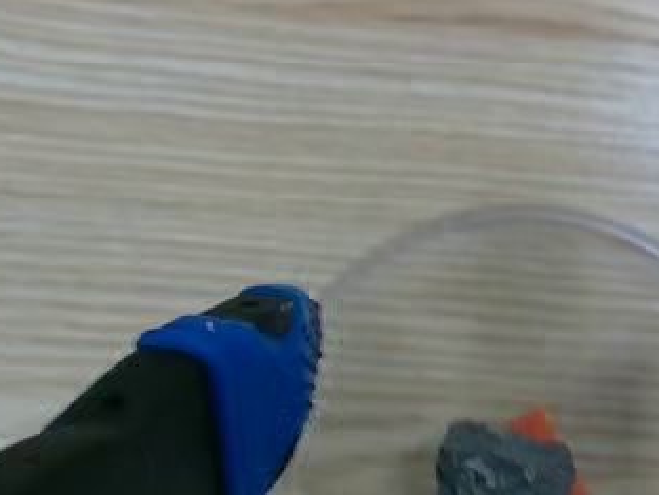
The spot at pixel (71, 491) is 8.5 cm above the work surface.
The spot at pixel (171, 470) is 6.7 cm above the work surface.
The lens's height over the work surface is 15.4 cm.
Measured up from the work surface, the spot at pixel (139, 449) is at 7.4 cm.
